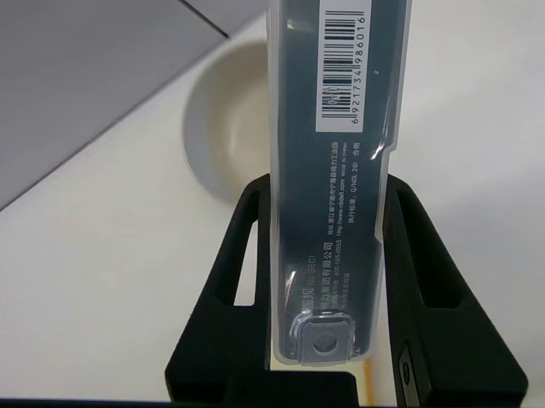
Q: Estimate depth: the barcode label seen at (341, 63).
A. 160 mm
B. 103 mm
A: B
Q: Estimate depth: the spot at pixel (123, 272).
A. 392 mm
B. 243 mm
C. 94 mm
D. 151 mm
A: A
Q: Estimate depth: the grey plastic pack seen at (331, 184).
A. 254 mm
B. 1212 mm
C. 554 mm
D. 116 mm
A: D
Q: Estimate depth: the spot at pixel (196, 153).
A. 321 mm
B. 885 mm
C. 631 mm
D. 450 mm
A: A
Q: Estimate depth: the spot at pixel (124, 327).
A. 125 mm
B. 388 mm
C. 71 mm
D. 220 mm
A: B
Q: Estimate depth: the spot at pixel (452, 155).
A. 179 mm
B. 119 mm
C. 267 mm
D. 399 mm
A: C
